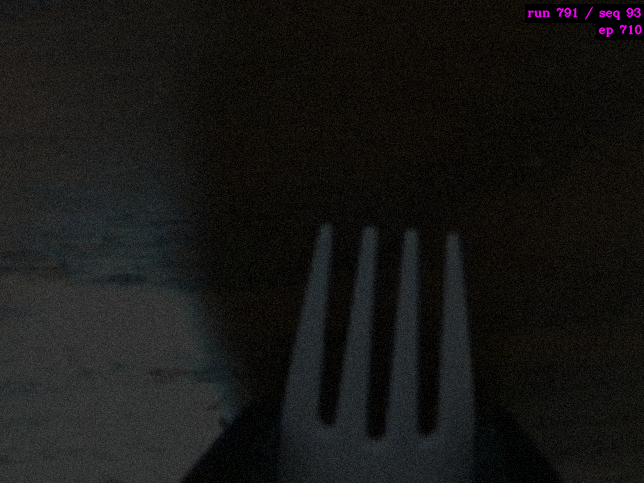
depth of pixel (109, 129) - 9 cm.
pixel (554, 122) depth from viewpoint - 8 cm.
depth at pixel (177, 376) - 10 cm.
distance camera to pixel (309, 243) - 9 cm.
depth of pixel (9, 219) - 9 cm.
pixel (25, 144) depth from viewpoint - 9 cm.
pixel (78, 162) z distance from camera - 9 cm.
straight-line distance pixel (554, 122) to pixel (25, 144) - 6 cm.
